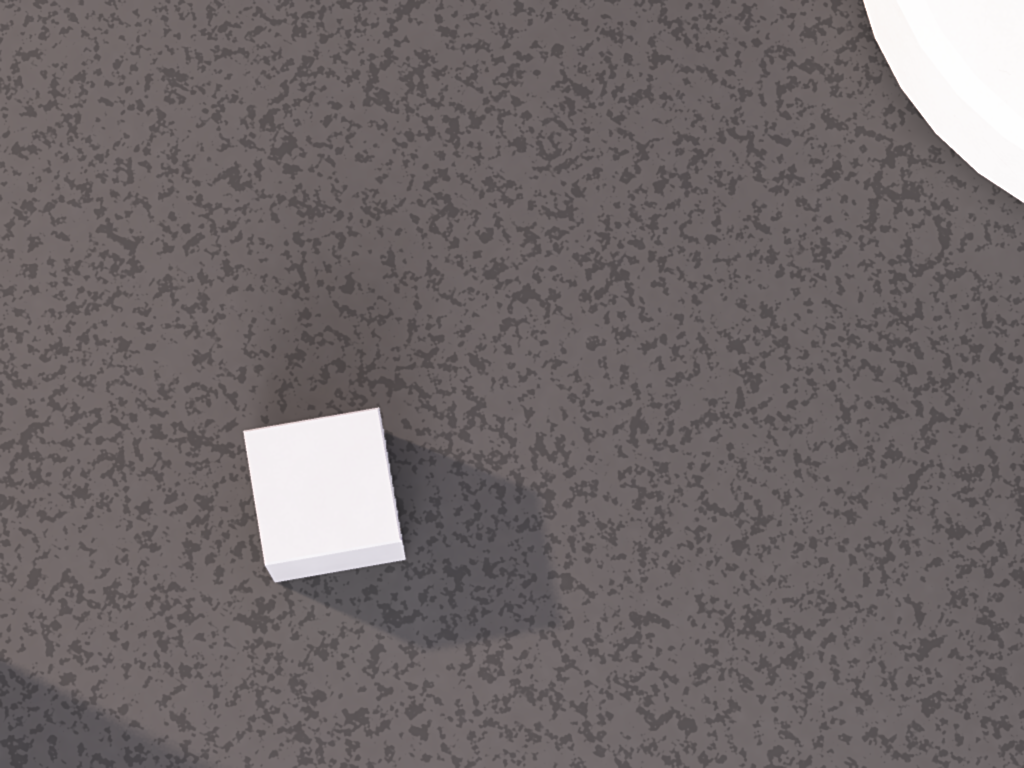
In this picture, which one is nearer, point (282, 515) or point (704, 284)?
point (282, 515)

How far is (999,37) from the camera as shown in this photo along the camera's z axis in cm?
55.2

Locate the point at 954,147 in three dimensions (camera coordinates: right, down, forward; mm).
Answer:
(93, -50, 578)

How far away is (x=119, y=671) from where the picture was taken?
0.56 meters

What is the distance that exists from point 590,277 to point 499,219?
0.075ft

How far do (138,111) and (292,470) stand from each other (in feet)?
0.31

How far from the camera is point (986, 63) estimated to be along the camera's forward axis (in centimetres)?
55.1

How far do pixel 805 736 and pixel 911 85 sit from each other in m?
0.14

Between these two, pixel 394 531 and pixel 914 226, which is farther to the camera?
pixel 914 226

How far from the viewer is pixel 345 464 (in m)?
0.54

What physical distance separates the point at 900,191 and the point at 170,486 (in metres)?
0.17

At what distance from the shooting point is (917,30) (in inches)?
21.86

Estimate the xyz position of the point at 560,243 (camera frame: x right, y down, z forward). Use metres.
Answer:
(0.010, -0.030, 0.578)

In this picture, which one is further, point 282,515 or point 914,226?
point 914,226

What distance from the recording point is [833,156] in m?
0.58

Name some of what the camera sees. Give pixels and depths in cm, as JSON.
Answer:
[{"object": "cube", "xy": [324, 495], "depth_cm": 54.0}]

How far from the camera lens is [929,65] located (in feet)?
1.83

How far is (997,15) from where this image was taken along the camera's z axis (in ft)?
1.81
